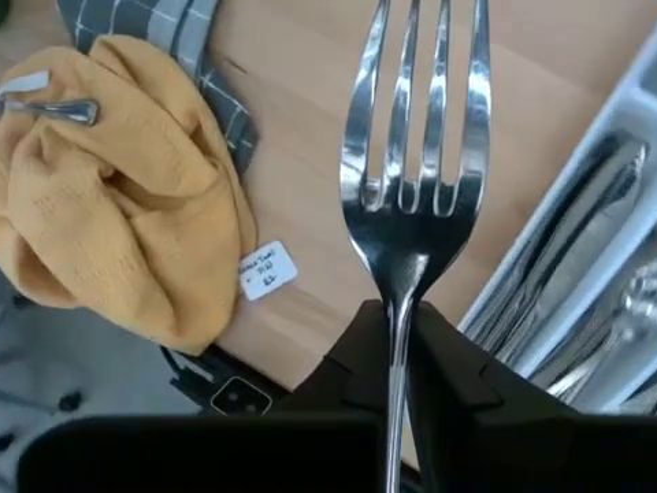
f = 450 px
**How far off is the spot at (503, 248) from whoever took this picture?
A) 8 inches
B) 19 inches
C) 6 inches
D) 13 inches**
D

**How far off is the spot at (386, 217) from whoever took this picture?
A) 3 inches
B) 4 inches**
B

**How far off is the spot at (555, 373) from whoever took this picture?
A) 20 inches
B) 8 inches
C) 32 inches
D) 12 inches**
D

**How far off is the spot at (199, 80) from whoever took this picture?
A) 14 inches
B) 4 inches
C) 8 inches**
A

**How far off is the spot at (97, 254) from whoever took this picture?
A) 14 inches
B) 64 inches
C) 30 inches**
A

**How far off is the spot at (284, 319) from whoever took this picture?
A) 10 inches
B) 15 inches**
B

